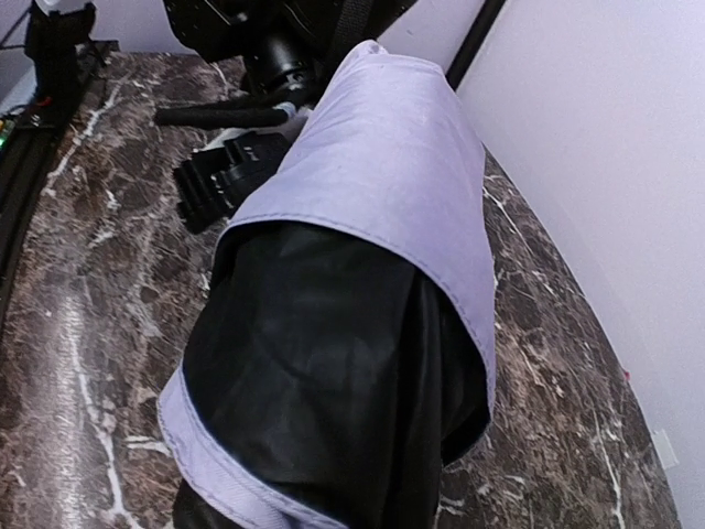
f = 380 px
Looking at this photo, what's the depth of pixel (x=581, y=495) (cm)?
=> ~28.7 centimetres
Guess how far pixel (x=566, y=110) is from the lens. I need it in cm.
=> ~54.1 centimetres
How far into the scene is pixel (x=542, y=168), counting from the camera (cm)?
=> ~60.3 centimetres
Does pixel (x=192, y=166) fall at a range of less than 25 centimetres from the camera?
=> Yes
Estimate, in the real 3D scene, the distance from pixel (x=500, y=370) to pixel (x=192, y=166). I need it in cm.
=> ~35.1 centimetres
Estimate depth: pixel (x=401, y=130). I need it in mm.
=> ~94 millimetres
